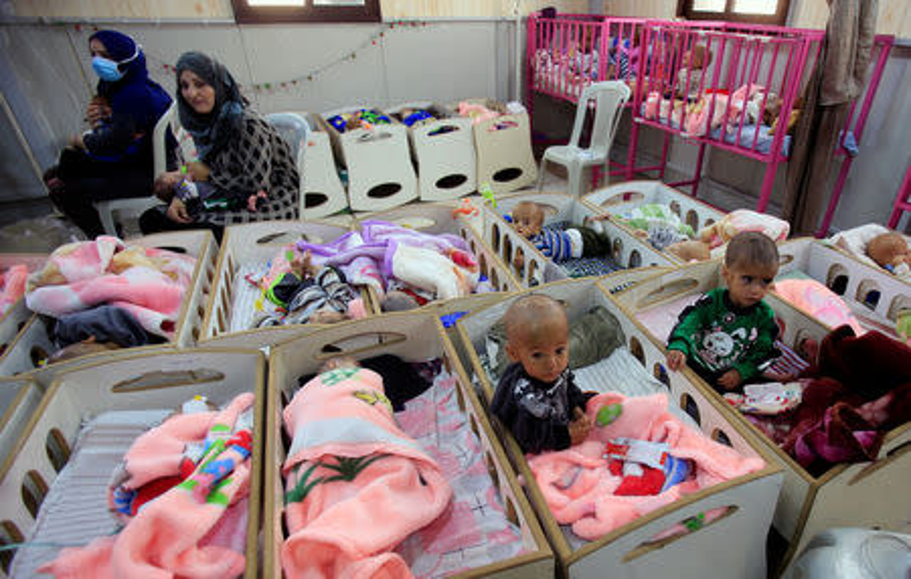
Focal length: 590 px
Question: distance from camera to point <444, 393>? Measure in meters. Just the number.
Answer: 1.95

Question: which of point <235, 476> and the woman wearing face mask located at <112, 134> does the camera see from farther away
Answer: woman wearing face mask located at <112, 134>

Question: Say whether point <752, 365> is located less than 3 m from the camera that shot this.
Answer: yes

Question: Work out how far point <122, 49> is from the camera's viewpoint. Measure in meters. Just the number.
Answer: 2.70

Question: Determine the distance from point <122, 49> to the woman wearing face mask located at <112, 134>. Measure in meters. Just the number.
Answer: 0.39

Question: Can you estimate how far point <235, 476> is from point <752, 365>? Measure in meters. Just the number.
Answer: 1.57

